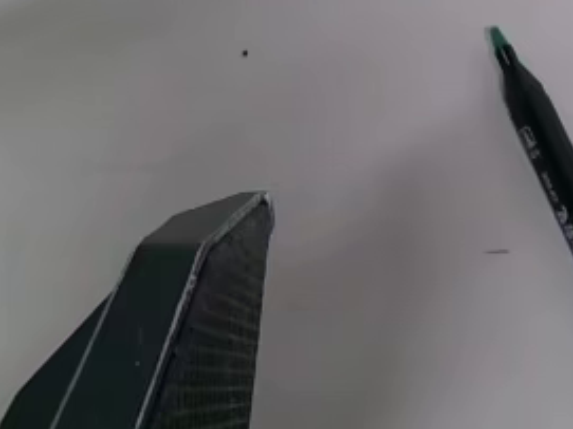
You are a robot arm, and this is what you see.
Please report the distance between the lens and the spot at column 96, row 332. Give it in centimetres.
Roughly 6.9 centimetres.
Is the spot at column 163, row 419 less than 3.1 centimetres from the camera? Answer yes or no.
no
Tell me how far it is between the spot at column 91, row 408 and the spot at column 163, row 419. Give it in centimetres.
It's about 0.5 centimetres.
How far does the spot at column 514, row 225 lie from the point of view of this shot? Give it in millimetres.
Roughly 203 millimetres.
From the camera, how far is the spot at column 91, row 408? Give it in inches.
2.5 inches.
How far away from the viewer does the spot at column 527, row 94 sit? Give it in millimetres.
Close to 197 millimetres.
